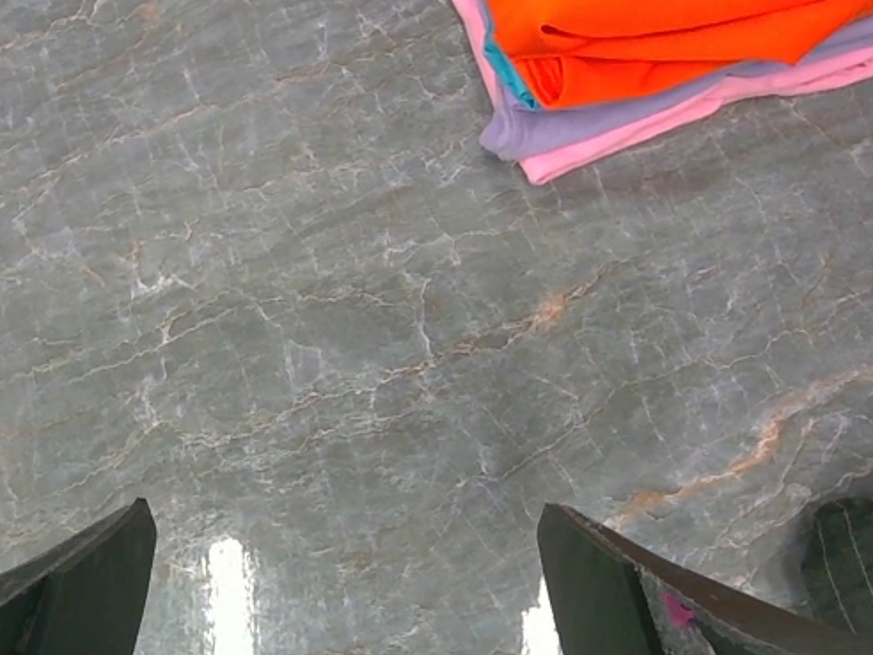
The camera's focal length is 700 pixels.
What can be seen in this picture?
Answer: A stack of brightly coloured folded fabric sits at the upper right of a shiny, veined, marble-like surface, with dark gripper fingers showing along the bottom edge.
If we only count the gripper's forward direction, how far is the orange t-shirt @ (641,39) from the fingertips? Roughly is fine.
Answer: 211 mm
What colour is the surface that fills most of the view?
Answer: It is mostly grey, with pale and rusty-brown veins.
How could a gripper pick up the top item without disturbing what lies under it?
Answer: Pinch just the top layer of fabric at a fold and lift it slowly straight up.
